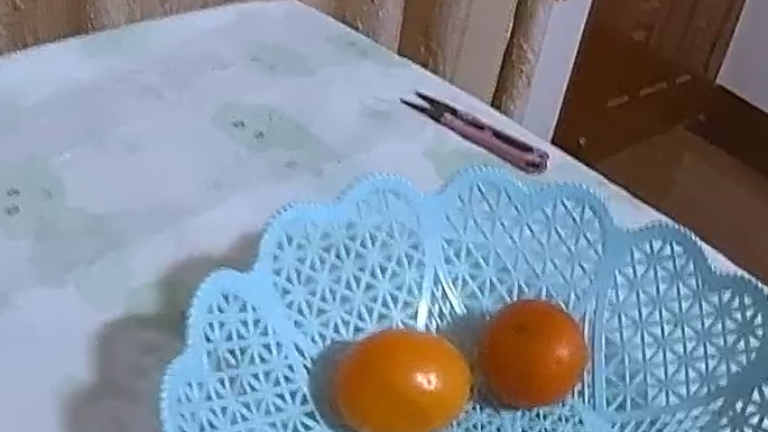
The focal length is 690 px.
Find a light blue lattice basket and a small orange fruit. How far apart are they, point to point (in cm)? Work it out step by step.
Light blue lattice basket: pixel (691, 396), depth ~ 24.7 cm
Small orange fruit: pixel (398, 380), depth ~ 21.4 cm
Difference in the image plane ~ 11.0 cm
Depth difference = 24.7 - 21.4 = 3.3 cm
Distance = sqrt(difference in the image plane**2 + depth difference**2) = sqrt(11.0**2 + 3.3**2) = 11.5 cm
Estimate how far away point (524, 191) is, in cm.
26.7
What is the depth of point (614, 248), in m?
0.267
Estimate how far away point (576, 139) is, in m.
1.726
